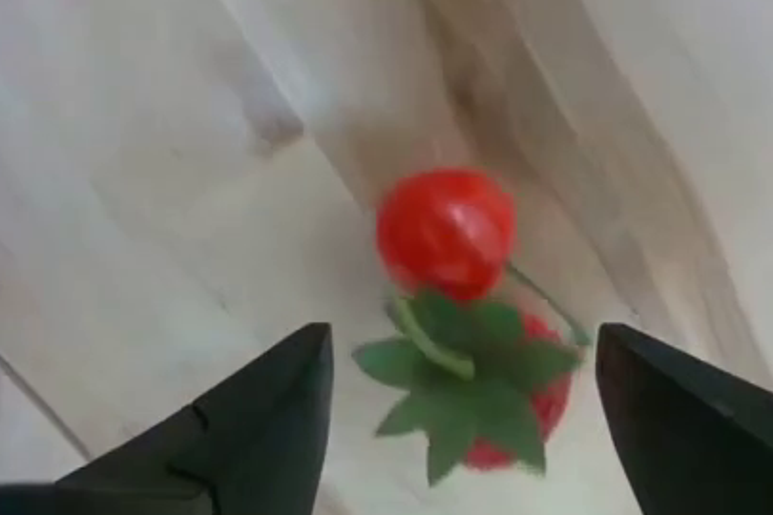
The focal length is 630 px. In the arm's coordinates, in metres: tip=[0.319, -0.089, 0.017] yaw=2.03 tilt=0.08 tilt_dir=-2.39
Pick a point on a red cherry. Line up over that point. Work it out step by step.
Red cherry: at (445, 229)
Spot straight below the gripper: (480, 335)
Gap right in the picture ~ -0.007 m
Gap up in the picture ~ 0.020 m
Picture right, in the arm's axes = (cos(yaw), sin(yaw)) = (cos(2.03), sin(2.03)) = (-0.443, 0.896)
Picture up, in the arm's axes = (-sin(yaw), cos(yaw)) = (-0.896, -0.443)
Move = gap right * picture right + gap up * picture up = -0.007 * (-0.443, 0.896) + 0.020 * (-0.896, -0.443) = (-0.015, -0.015) m
Goal = tip + move = (0.319, -0.089) + (-0.015, -0.015) = (0.304, -0.104) m
Length of the move = sqrt((-0.015)**2 + (-0.015)**2) = 0.021 m
Lined up already (within 0.02 m)? 0.021 >= 0.02, so no
